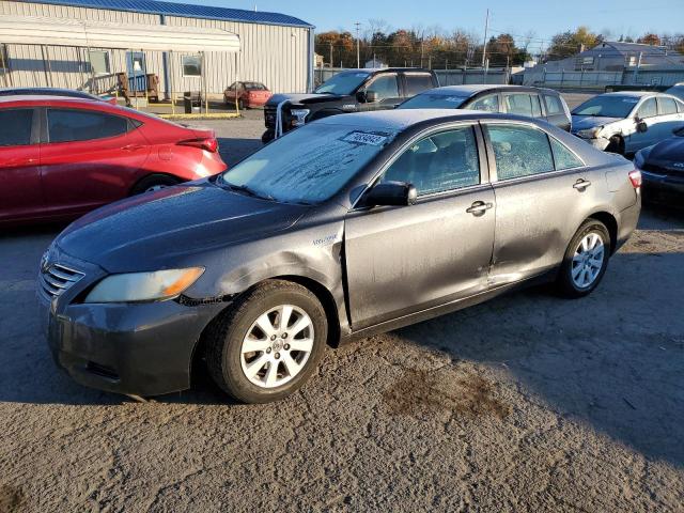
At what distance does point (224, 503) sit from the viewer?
2.42 metres

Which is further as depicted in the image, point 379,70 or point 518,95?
point 379,70

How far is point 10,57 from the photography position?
24.0 meters

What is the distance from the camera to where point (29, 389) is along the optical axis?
129 inches

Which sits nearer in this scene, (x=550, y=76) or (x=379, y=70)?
(x=379, y=70)

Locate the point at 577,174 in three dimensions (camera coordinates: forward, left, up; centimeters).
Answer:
(448, -187, 65)

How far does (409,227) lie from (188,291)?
4.61 ft

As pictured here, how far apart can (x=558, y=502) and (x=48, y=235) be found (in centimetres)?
589

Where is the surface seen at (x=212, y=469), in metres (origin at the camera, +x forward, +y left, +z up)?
(2.64, 0.61, -1.00)

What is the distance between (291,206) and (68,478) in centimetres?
178

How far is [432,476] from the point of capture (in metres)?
2.61

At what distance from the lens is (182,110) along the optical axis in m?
24.4

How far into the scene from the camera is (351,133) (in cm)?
393

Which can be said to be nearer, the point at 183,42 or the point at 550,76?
the point at 183,42

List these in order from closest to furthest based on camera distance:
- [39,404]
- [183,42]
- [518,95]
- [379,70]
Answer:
[39,404]
[518,95]
[379,70]
[183,42]

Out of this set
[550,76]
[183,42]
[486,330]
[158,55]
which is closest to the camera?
[486,330]

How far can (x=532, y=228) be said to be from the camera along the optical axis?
4.16 meters

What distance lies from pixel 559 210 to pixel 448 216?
1.17 meters

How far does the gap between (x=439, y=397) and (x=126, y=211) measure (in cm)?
225

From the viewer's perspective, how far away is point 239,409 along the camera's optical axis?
10.2 ft

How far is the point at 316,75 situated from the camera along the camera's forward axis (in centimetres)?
4375

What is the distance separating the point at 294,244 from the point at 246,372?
733 millimetres

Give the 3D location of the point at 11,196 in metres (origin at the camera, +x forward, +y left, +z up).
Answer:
(5.88, 3.45, 0.63)
